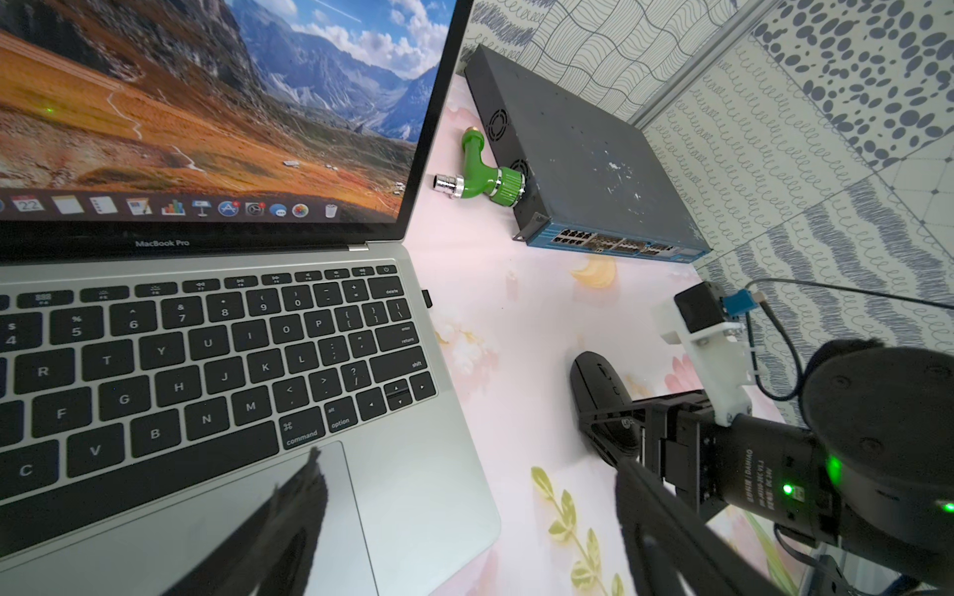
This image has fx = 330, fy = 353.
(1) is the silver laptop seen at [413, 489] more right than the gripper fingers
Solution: No.
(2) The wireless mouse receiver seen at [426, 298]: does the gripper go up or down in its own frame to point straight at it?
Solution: down
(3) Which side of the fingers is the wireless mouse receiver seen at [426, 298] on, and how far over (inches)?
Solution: left by 1.4
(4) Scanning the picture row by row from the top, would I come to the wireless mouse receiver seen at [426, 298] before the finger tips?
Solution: Yes.
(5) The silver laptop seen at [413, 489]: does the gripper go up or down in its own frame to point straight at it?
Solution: down
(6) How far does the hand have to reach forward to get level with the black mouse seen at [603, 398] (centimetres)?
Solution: 16.9
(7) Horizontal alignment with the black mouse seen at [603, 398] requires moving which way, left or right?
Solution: right
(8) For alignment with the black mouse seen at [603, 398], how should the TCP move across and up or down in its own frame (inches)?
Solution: right by 4.8, then down by 5.2
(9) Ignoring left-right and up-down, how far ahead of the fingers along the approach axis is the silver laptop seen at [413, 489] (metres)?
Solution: 0.069
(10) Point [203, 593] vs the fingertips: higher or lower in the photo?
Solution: Lower.
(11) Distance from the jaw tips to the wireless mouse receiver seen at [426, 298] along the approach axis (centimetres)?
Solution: 17.8
